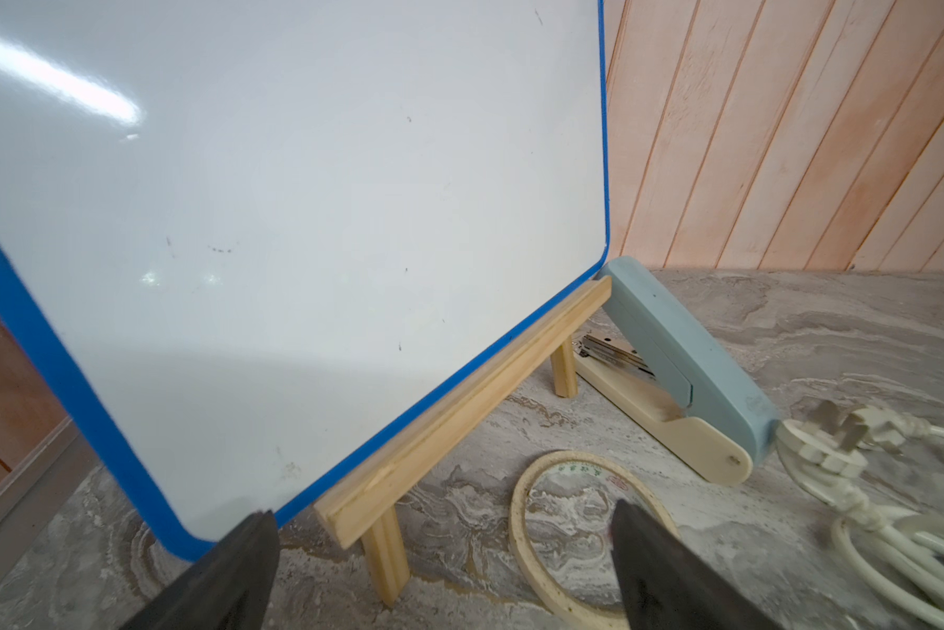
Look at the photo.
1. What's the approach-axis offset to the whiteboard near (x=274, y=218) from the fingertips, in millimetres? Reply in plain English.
Along the gripper's pointing direction, the whiteboard near (x=274, y=218) lies ahead of the fingertips by 48 millimetres.
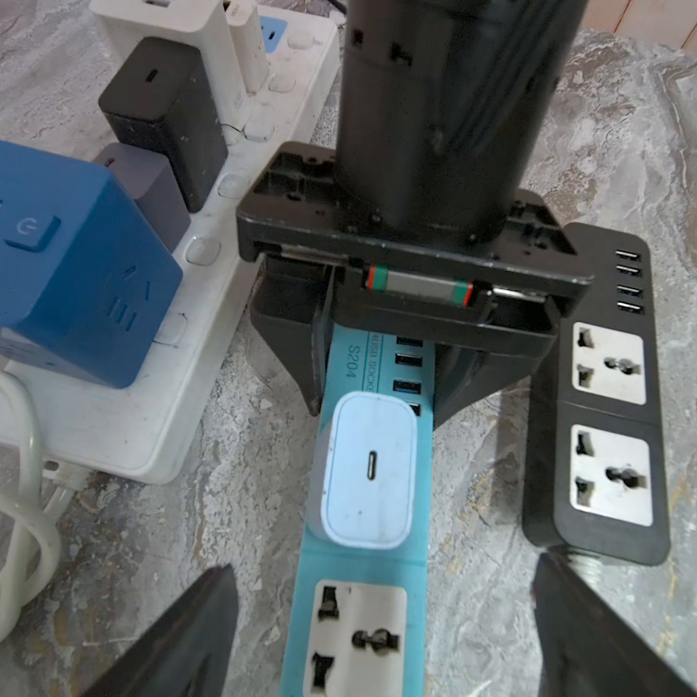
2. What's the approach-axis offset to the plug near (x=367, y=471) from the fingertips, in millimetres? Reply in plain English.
Along the gripper's pointing direction, the plug near (x=367, y=471) lies ahead of the fingertips by 38 millimetres.
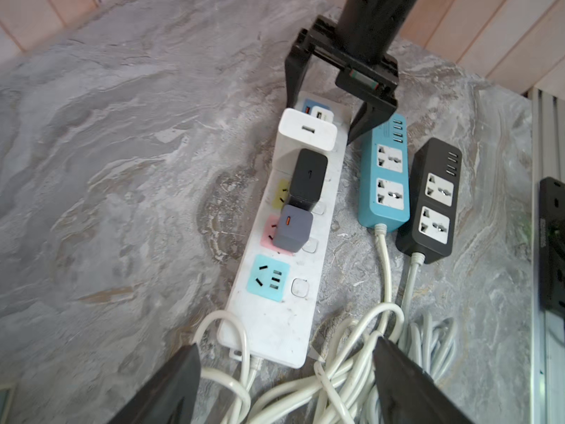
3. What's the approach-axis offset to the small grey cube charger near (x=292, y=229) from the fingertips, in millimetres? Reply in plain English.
Along the gripper's pointing direction, the small grey cube charger near (x=292, y=229) lies ahead of the fingertips by 117 millimetres.
